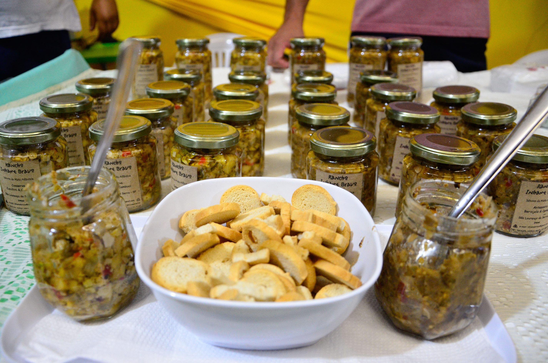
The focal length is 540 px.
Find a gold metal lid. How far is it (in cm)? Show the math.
Pixel: (445, 148)
Edge pixels: (409, 143), (479, 154)
Size in the image = √((479 - 409)² + (154 - 143)²) = 71 px
Actual size ≈ 6.9 cm
Depth = focal length · actual size / size in the image = 540 · 6.9 / 71 = 52.5 cm
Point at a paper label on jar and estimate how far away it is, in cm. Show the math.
Pixel: (126, 180)
Edge pixels: (119, 158), (137, 208)
Size in the image = √((137 - 119)² + (208 - 158)²) = 53 px
Actual size ≈ 5.5 cm
Depth = focal length · actual size / size in the image = 540 · 5.5 / 53 = 56.0 cm
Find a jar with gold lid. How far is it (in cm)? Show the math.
Pixel: (346, 161)
Edge pixels: (317, 130), (375, 201)
Size in the image = √((375 - 317)² + (201 - 130)²) = 92 px
Actual size ≈ 9.4 cm
Depth = focal length · actual size / size in the image = 540 · 9.4 / 92 = 55.2 cm
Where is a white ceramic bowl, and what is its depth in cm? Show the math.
Pixel: (258, 315)
Edge pixels: (135, 260), (372, 284)
Size in the image = √((372 - 135)² + (284 - 260)²) = 238 px
Actual size ≈ 17.3 cm
Depth = focal length · actual size / size in the image = 540 · 17.3 / 238 = 39.3 cm
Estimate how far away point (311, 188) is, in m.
0.509
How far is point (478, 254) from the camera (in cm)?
39.6
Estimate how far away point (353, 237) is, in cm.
47.7
